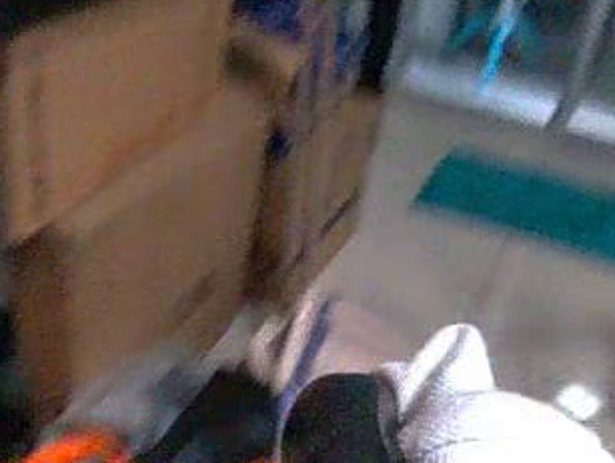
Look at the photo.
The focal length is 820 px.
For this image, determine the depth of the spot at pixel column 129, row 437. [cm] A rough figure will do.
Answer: about 96 cm
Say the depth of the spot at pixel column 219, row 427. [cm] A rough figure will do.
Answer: about 103 cm
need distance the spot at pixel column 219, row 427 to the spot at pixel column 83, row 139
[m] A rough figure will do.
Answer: about 0.39 m
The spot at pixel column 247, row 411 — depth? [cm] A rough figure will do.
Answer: about 108 cm
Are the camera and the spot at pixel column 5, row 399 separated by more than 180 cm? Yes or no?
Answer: no
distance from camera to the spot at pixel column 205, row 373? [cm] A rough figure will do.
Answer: about 111 cm
